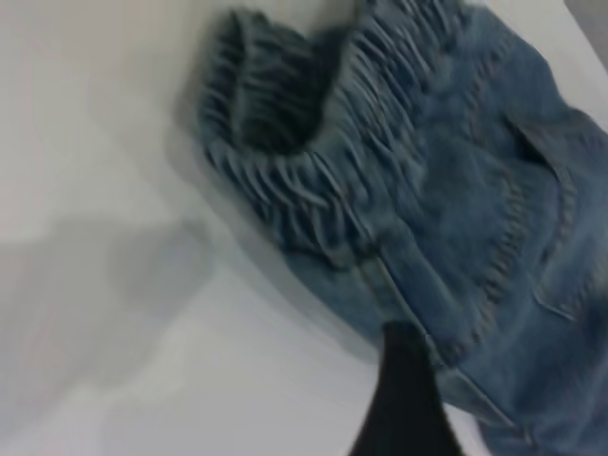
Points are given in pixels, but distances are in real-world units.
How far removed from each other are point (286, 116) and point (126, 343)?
0.323 feet

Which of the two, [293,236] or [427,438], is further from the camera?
[293,236]

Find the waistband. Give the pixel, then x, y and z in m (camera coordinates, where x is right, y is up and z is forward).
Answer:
(286, 161), at (-0.008, 0.024, 0.193)

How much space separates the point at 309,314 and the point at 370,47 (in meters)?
0.11

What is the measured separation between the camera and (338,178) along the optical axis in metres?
0.20

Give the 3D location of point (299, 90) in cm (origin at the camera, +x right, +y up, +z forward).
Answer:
(-0.4, 5.5, 22.0)

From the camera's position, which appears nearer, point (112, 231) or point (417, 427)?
point (417, 427)

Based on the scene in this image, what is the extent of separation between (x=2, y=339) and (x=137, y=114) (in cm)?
8.1

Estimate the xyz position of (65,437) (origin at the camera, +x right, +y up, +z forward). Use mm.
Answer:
(-77, -64, 184)

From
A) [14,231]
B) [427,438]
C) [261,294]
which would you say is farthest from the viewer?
[261,294]

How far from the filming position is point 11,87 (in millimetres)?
168

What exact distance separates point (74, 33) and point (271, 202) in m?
0.08

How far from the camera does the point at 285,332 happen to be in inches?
9.54

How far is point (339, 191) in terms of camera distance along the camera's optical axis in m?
0.20

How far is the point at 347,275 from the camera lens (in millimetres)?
216

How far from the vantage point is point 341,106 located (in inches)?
8.16

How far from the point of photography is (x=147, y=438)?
20.3cm

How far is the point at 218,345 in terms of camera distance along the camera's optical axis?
22.0 cm
